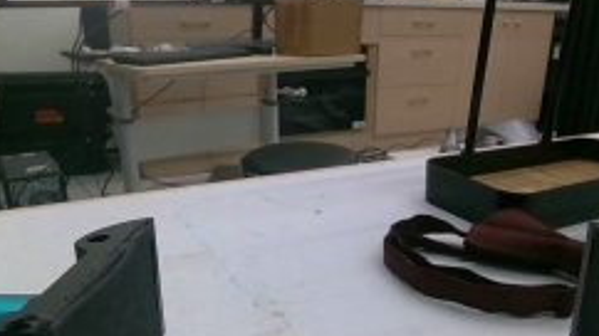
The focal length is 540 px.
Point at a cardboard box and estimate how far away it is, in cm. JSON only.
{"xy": [315, 21], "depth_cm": 161.1}
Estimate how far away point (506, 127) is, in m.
2.564
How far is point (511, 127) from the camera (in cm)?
255.3
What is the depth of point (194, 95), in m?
2.446
